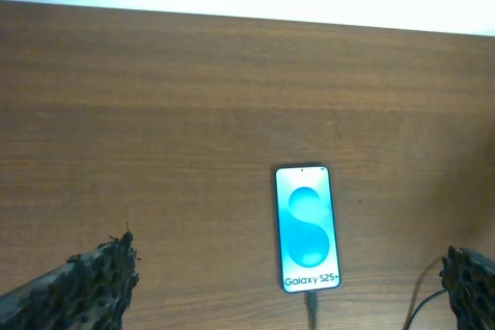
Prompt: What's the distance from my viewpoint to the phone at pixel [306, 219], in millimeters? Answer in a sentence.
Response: Measured from the camera, the phone at pixel [306, 219] is 445 mm away.

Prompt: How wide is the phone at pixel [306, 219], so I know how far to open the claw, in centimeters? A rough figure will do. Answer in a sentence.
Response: The estimated width of the phone at pixel [306, 219] is 7 cm.

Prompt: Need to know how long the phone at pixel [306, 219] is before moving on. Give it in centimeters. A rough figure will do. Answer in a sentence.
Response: Physically, the phone at pixel [306, 219] is about 16 cm in length.

